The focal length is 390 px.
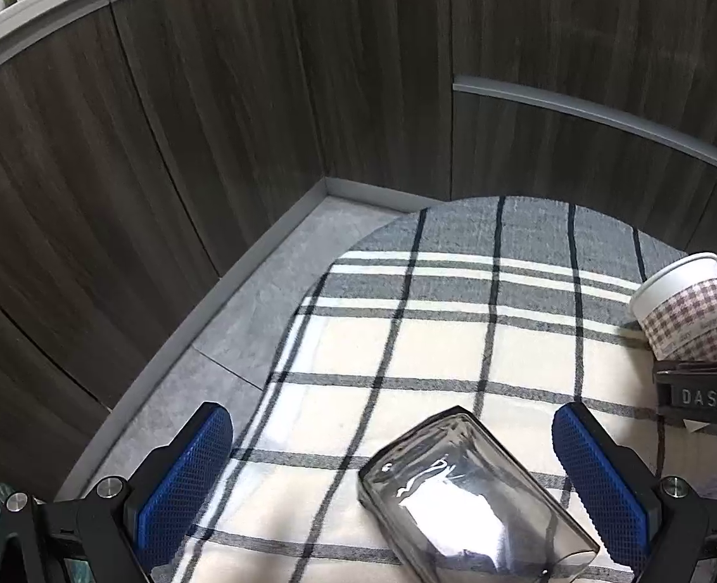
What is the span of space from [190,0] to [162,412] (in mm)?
848

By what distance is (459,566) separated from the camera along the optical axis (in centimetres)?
11.5

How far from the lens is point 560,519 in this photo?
0.12 meters

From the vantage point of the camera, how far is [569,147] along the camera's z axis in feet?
2.22

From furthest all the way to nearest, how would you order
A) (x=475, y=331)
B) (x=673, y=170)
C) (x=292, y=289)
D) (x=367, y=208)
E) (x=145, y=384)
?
(x=367, y=208) > (x=292, y=289) > (x=145, y=384) > (x=673, y=170) > (x=475, y=331)

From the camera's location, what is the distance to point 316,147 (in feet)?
3.42

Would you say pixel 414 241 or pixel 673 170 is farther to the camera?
pixel 673 170

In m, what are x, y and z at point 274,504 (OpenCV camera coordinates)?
(-0.048, 0.115, 0.188)

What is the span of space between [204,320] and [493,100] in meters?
0.81

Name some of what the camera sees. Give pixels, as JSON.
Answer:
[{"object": "clear glass", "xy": [476, 525]}]

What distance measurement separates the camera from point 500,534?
0.12 metres

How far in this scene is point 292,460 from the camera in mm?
204

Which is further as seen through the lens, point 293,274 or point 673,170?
point 293,274

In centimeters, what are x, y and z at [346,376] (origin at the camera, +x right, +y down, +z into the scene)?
(-0.8, 5.2, 23.7)

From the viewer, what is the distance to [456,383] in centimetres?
22.3

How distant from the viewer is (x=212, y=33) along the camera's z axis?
605 millimetres

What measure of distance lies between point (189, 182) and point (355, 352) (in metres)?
0.63

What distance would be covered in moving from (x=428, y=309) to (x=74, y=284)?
61.4 cm
